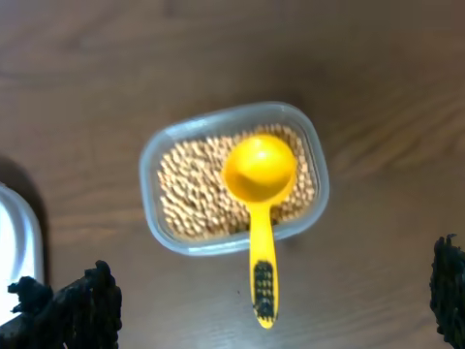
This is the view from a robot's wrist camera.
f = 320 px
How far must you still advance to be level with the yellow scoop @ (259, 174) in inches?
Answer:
approximately 7.5 inches
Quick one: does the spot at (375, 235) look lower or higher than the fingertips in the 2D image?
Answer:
higher
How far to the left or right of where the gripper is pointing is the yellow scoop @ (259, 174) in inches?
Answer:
left: 0.2 inches
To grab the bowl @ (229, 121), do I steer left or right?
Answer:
left
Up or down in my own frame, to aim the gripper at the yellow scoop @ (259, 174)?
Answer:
down
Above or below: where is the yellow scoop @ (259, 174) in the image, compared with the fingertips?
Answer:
above
